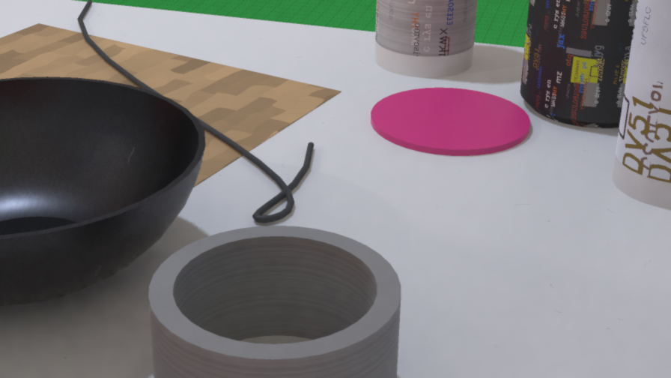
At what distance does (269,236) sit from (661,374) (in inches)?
6.62

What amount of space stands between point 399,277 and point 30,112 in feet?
0.695

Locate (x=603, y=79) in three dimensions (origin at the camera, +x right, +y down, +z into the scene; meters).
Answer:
(0.159, -0.065, 0.652)

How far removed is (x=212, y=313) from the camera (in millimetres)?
448

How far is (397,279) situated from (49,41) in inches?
18.20

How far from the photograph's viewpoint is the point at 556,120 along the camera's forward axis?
67.9 centimetres

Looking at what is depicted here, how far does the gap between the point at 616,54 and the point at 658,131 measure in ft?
0.309

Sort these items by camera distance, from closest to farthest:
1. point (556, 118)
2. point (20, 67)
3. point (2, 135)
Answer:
point (2, 135)
point (556, 118)
point (20, 67)

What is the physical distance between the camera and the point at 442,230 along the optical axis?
1.813 ft

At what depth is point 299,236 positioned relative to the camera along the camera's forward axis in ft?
1.462

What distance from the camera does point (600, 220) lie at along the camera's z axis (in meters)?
0.565

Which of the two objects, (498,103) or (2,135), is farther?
(498,103)

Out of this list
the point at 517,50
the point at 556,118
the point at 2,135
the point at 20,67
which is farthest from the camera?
the point at 517,50

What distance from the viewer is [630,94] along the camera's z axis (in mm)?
575

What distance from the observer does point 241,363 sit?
14.63 inches

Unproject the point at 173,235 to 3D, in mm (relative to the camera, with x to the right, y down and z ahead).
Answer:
(-80, 23, 543)

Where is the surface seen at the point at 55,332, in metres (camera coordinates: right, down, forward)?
(-0.118, 0.061, 0.466)

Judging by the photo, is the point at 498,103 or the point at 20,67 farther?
the point at 20,67

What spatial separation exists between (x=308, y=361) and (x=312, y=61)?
1.387ft

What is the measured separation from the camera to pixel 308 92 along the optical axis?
715 mm

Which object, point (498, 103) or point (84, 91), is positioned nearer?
point (84, 91)

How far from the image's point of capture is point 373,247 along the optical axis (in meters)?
0.536

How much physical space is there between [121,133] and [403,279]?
0.165m
